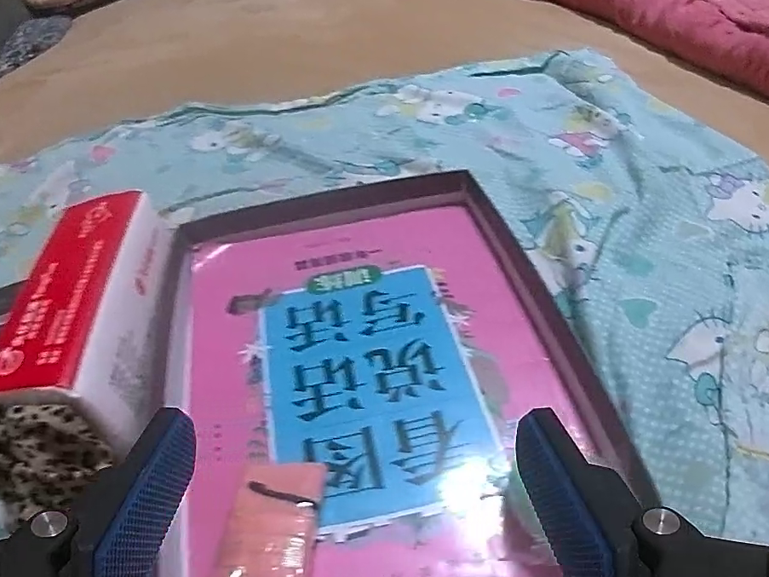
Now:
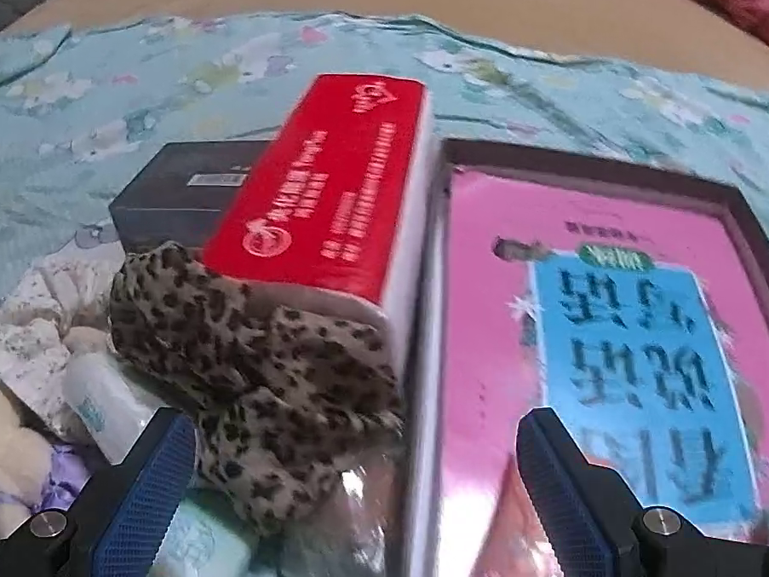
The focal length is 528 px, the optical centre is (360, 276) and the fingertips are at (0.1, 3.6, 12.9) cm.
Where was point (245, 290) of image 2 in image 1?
out of view
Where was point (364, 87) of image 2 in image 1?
[91, 211]
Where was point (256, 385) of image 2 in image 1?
[14, 462]
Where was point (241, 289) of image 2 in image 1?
out of view
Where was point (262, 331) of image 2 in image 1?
[5, 425]
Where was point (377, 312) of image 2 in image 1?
[69, 394]
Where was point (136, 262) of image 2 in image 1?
out of view
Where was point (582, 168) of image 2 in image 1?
[307, 208]
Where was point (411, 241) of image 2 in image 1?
[119, 330]
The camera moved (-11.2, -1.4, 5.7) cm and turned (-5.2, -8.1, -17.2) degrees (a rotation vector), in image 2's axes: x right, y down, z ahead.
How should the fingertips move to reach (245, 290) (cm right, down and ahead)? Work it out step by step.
Same point in image 1: out of view, so can't triangulate
Depth ≈ 15.2 cm
Right of the camera = (x - centre x) × depth / focal length = (245 - 360) × 15.2 / 528 = -3.3 cm
Down from the camera = (y - centre y) × depth / focal length = (290 - 276) × 15.2 / 528 = 0.4 cm
Offset = (right, down, depth) - fingertips = (-3.3, 0.4, 15.2) - (0.1, 3.6, 12.9) = (-3.4, -3.2, 2.3) cm
Would the fingertips close on that exact spot? no
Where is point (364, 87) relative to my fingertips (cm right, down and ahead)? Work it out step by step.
Same point in image 1: (91, 211)
Lens distortion: too large to triangulate
Depth ≈ 27.8 cm
Right of the camera ≈ 0.2 cm
Down from the camera ≈ -10.4 cm
Offset = (right, down, depth) - fingertips = (0.2, -10.4, 27.8) - (0.1, 3.6, 12.9) = (0.1, -14.0, 14.9) cm
Would the fingertips close on that exact spot? no
